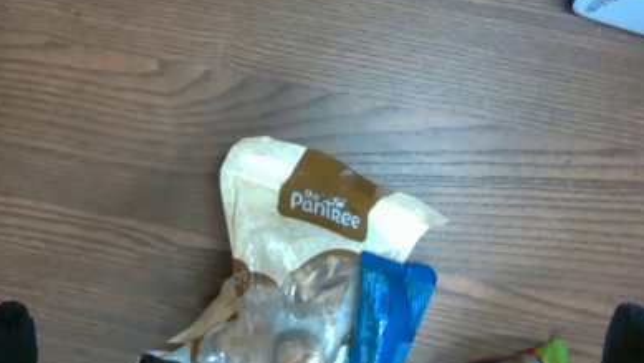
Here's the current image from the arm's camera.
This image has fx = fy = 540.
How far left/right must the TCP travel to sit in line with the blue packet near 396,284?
0.060 metres to the right.
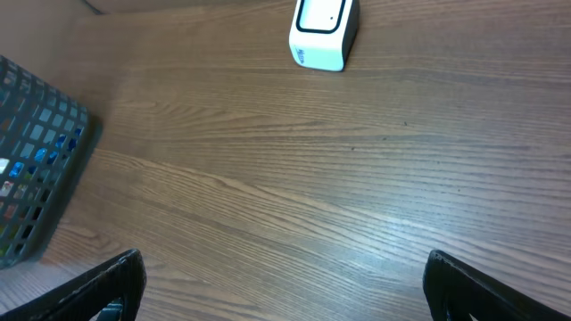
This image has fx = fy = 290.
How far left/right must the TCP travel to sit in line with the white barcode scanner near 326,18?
0.061 metres to the right.
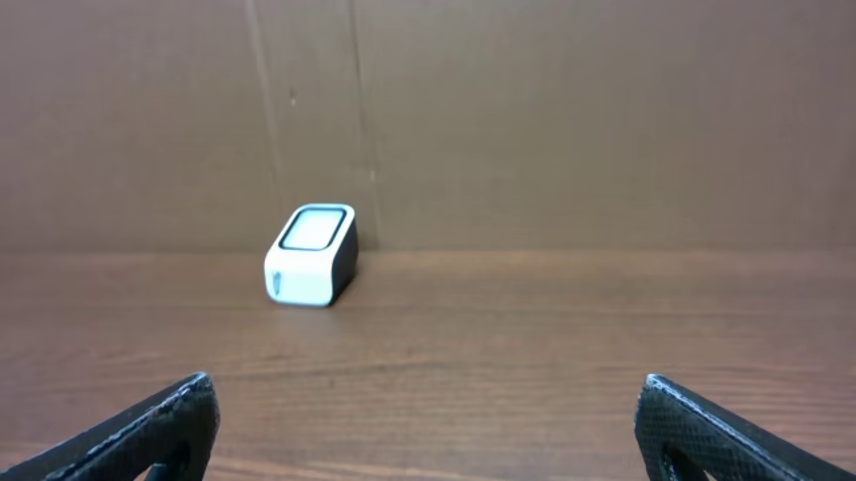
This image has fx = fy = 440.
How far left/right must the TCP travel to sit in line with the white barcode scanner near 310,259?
0.135 metres to the left.
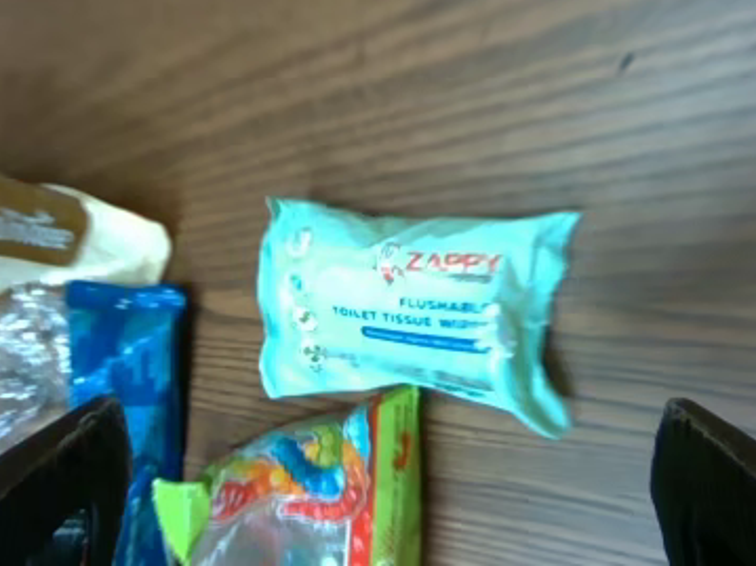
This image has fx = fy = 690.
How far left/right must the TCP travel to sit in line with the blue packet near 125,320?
0.122 metres to the left.
